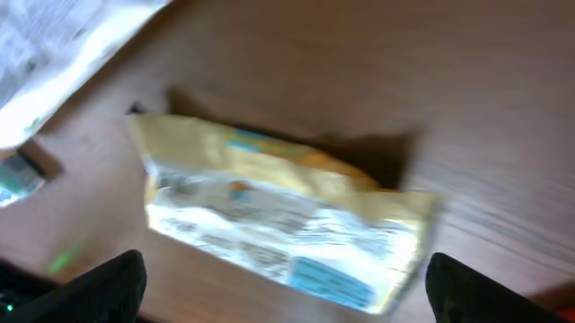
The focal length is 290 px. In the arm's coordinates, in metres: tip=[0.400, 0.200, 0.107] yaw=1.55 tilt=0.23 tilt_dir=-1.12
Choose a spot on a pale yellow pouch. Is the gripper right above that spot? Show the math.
Pale yellow pouch: pixel (254, 197)
Spot straight below the gripper: (321, 126)
Offset right in the picture ≈ -0.037 m
Offset up in the picture ≈ -0.040 m
Picture right, in the arm's axes = (cos(yaw), sin(yaw)) = (cos(1.55), sin(1.55)) = (0.021, 1.000)
Picture up, in the arm's axes = (-sin(yaw), cos(yaw)) = (-1.000, 0.021)
Move = offset right × picture right + offset up × picture up = -0.037 × (0.021, 1.000) + (-0.040) × (-1.000, 0.021) = (0.039, -0.038) m
New position = tip + move = (0.400, 0.200) + (0.039, -0.038) = (0.439, 0.162) m
Distance to move = √(0.039² + (-0.038)²) = 0.054 m
Lined up (within 0.02 m)? 0.054 ≥ 0.02, so no
